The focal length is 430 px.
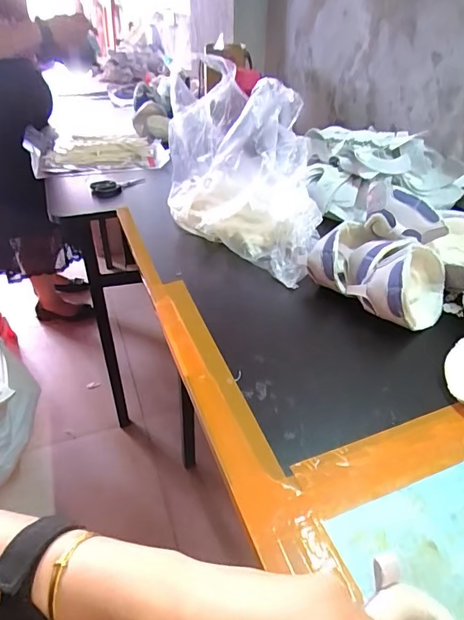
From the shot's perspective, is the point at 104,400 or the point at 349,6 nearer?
the point at 349,6

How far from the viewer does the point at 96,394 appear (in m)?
1.438

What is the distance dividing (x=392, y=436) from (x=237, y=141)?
45.3 centimetres

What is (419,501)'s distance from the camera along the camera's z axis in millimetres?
330

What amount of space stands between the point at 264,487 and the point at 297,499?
0.089 ft

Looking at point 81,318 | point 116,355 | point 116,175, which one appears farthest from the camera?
point 81,318

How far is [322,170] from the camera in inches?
30.20

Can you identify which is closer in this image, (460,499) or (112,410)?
(460,499)

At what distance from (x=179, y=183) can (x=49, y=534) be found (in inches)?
24.49

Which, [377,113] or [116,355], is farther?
[116,355]

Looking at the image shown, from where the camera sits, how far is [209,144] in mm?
738

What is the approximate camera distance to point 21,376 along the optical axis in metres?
1.131

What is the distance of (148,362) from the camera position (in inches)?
60.32

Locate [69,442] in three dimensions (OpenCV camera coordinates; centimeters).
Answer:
(-48.1, 39.4, 128.0)

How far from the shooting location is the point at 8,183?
1236mm

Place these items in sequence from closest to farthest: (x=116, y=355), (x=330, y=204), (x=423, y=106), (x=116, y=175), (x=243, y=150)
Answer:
1. (x=243, y=150)
2. (x=330, y=204)
3. (x=423, y=106)
4. (x=116, y=175)
5. (x=116, y=355)

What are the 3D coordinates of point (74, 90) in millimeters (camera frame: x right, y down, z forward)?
(-575, -799, 1571)

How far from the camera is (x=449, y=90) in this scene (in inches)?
30.77

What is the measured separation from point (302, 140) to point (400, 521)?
67.9 cm

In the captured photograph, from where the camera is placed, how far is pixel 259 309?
2.032ft

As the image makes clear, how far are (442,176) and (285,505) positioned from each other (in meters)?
0.638

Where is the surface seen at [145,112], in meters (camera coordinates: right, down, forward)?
(-0.238, -0.543, 1.189)

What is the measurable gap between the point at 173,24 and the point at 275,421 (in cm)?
206.7
